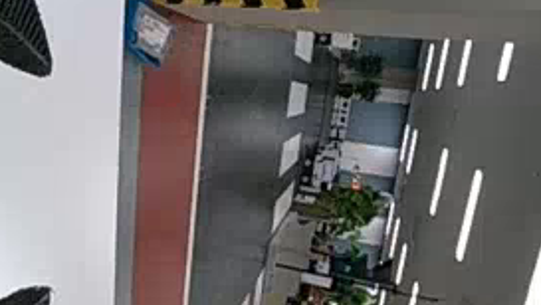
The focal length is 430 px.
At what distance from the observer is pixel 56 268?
1.185 feet

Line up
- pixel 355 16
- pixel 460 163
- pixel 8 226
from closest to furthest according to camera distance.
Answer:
pixel 8 226, pixel 355 16, pixel 460 163

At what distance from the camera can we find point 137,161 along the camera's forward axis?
7.574 ft

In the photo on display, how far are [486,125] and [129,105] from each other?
5.26 m

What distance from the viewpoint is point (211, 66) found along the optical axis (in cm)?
316.3

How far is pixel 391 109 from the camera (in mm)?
13518

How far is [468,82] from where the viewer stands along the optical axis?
7475mm

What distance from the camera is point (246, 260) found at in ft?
17.15

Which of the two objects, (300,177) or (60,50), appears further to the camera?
(300,177)

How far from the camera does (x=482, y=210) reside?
550.8 cm

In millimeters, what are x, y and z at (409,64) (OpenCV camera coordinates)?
(3951, -2531, 13138)

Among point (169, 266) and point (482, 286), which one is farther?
point (482, 286)

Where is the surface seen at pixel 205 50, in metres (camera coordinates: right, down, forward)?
(-0.451, -0.689, 2.925)

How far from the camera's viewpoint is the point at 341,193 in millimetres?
9482

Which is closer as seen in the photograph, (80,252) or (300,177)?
(80,252)

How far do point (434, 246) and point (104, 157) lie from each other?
774.6 cm

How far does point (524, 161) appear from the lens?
4.54 m

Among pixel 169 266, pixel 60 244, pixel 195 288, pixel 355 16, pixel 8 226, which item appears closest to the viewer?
pixel 8 226

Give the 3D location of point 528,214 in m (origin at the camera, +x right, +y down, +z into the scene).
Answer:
(2.359, 0.586, 4.210)

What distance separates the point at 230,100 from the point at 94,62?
133.61 inches

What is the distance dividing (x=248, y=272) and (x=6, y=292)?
5.30 m

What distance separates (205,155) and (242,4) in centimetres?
154.9

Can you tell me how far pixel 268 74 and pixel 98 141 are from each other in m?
4.63
